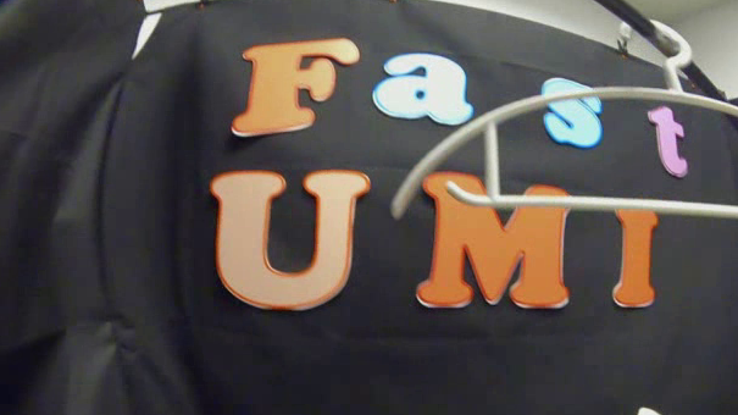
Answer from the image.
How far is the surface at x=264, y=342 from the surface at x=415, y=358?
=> Approx. 294 mm.
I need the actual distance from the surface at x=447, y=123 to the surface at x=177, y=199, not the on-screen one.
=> Approx. 607 mm.
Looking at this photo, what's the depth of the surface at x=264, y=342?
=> Approx. 689 mm.
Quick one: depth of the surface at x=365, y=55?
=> Approx. 891 mm.
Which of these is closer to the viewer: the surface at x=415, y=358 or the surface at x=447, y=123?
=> The surface at x=415, y=358.
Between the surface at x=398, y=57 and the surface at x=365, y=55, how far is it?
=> Approx. 78 mm.
